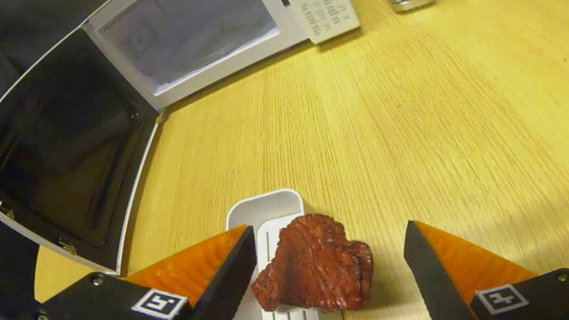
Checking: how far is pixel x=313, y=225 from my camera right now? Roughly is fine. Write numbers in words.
Seven inches.

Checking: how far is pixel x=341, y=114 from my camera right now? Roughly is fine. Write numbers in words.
Twelve inches.

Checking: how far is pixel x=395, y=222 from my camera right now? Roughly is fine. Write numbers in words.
Eight inches.

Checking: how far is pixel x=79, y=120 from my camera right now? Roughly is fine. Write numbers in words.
Fifteen inches.

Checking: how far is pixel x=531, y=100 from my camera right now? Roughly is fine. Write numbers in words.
Seven inches.

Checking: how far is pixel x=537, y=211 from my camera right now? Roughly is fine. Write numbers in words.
Six inches.

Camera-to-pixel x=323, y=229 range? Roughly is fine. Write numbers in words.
Six inches.

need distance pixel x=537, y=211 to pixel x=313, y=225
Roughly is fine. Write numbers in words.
Six inches.

